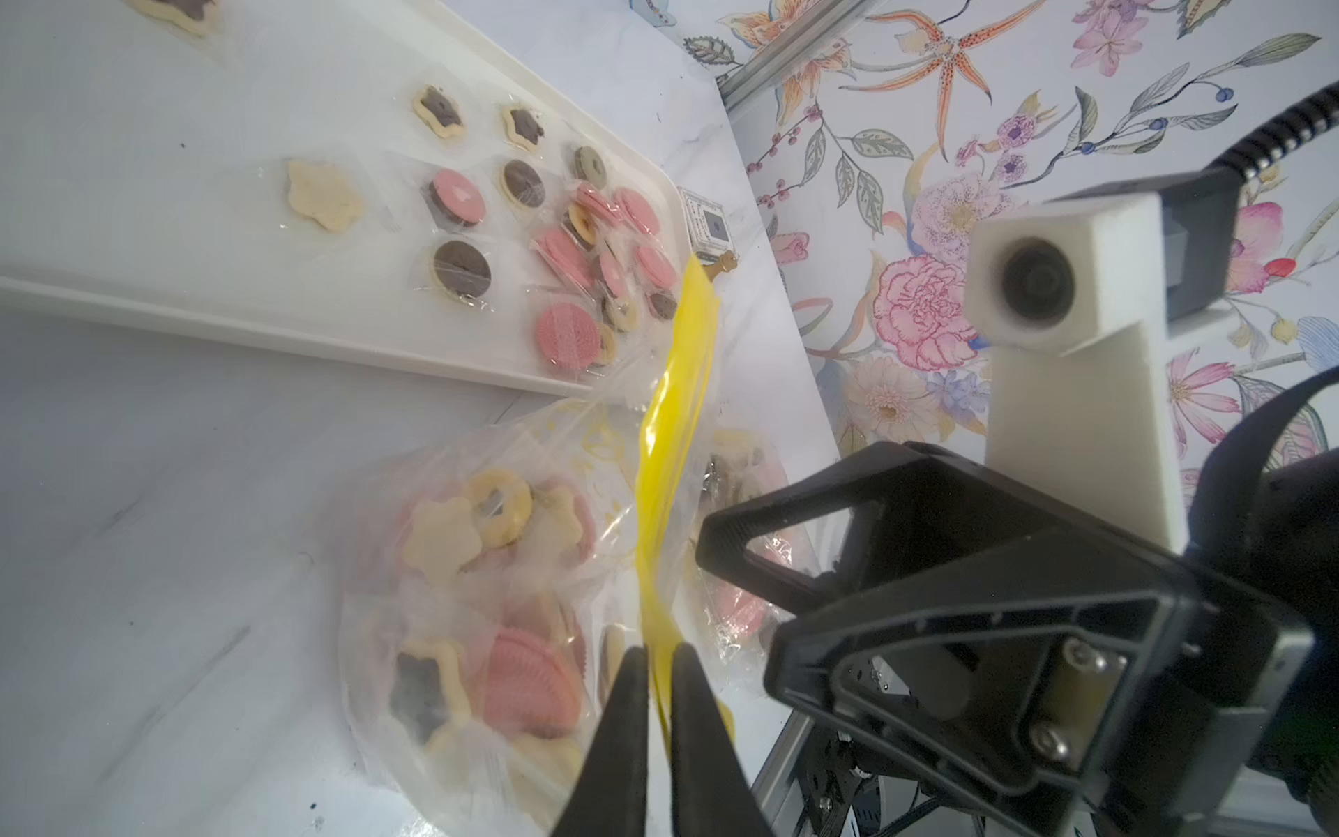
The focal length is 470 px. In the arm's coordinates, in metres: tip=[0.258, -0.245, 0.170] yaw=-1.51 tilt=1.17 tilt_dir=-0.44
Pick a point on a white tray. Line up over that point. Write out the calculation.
White tray: at (137, 120)
Where the gripper would land: (368, 671)
Error right in the picture: about -0.129 m
Error up in the picture: about 0.173 m
Picture right, in the arm's axes = (cos(yaw), sin(yaw)) = (cos(-1.51), sin(-1.51)) = (0.061, -0.998)
Picture up, in the arm's axes = (-sin(yaw), cos(yaw)) = (0.998, 0.061)
Move = error right * picture right + error up * picture up = -0.129 * (0.061, -0.998) + 0.173 * (0.998, 0.061) = (0.165, 0.139) m
Target = tip + move = (0.258, -0.245) + (0.165, 0.139) = (0.423, -0.106) m
Length of the move = sqrt(0.165^2 + 0.139^2) = 0.216 m
Already lined up (within 0.02 m)? 0.216 >= 0.02, so no
